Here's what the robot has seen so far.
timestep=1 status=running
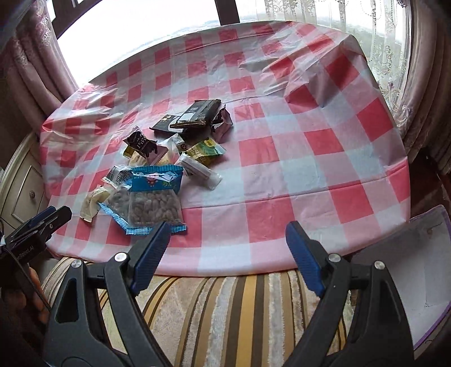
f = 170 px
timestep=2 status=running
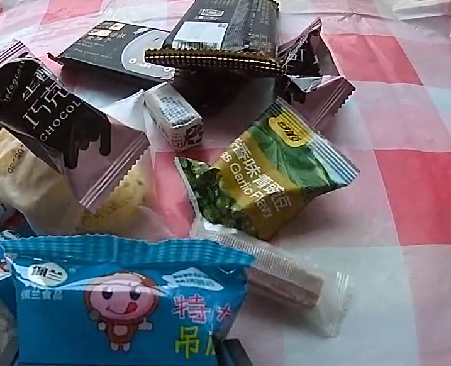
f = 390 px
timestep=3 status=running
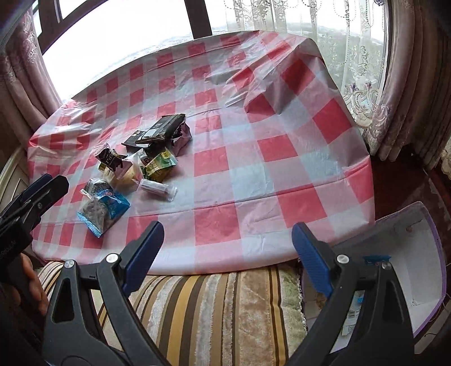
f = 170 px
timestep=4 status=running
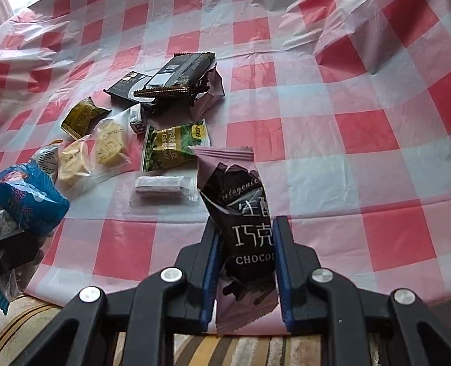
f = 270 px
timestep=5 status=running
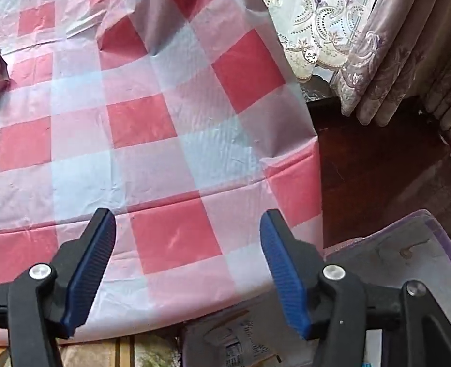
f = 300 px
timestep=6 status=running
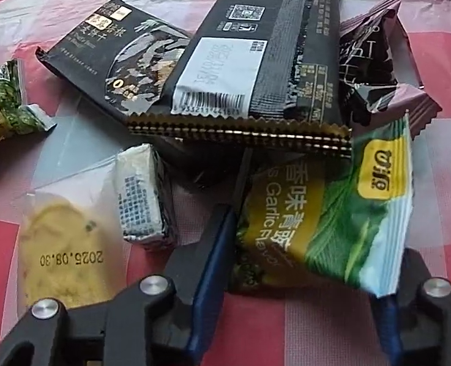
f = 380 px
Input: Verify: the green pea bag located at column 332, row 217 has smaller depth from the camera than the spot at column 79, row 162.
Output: yes
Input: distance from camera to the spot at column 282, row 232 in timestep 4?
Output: approximately 0.107m
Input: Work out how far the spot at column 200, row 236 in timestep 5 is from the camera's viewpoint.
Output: approximately 0.213m
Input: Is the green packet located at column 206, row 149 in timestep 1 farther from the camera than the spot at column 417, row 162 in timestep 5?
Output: no
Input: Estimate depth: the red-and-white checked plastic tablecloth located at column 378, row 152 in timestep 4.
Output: approximately 0.222m
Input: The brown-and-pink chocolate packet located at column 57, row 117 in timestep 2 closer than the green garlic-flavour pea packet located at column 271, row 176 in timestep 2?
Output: yes
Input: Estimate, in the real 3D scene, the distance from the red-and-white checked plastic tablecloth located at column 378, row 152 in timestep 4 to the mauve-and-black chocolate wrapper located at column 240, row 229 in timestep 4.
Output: approximately 0.180m
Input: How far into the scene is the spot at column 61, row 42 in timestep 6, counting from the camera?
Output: approximately 0.172m
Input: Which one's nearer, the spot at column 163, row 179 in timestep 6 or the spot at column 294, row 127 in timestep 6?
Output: the spot at column 294, row 127 in timestep 6
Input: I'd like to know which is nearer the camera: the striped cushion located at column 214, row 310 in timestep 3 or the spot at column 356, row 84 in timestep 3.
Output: the striped cushion located at column 214, row 310 in timestep 3
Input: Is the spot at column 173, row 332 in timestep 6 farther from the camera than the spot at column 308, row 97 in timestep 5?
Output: no
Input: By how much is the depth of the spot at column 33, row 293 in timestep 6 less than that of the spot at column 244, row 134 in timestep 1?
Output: 0.174m
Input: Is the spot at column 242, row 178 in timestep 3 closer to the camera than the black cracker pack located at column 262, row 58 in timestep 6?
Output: no
